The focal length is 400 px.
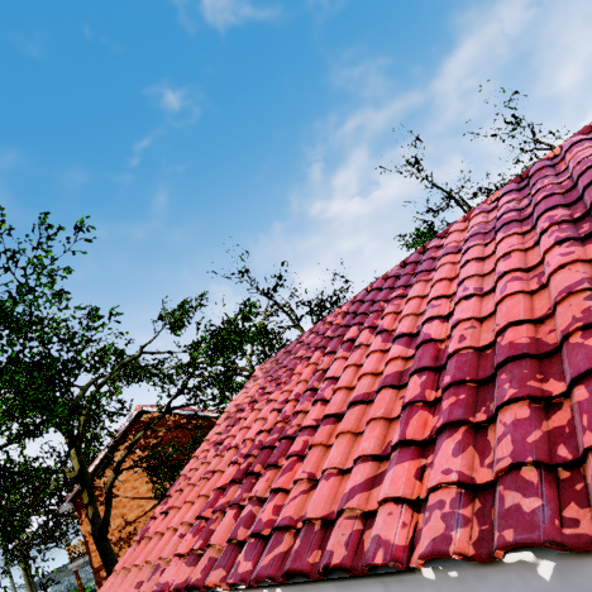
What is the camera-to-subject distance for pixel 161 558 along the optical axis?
5.95 meters

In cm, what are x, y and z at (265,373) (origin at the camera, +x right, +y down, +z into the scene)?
(-78, 202, 1032)

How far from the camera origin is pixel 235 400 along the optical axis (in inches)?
417

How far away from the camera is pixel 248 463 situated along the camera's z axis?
6.26m

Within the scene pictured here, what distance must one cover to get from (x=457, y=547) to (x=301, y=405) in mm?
4013

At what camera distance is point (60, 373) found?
47.8ft

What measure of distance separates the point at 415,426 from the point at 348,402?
1.51 meters

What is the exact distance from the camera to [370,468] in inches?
144

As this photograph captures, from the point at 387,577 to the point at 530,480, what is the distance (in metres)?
1.24

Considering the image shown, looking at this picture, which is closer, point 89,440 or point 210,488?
point 210,488

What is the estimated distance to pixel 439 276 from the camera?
5.84m

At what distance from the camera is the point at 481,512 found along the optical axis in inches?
97.5

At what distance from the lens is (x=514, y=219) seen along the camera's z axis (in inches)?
211

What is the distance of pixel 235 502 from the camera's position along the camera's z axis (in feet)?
17.5

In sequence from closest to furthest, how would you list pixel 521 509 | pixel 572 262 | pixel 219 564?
pixel 521 509 → pixel 572 262 → pixel 219 564

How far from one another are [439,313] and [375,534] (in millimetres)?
2858

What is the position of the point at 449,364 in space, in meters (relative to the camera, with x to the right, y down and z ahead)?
(1.51, 0.69, 3.90)

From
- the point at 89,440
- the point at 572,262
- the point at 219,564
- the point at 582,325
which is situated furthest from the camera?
the point at 89,440

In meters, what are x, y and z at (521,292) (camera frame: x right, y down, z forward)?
(2.23, -0.02, 3.92)

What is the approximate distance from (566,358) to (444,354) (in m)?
1.50

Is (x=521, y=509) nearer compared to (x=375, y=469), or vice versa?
(x=521, y=509)

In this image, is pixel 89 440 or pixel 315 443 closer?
pixel 315 443

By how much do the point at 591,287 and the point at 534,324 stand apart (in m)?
0.52
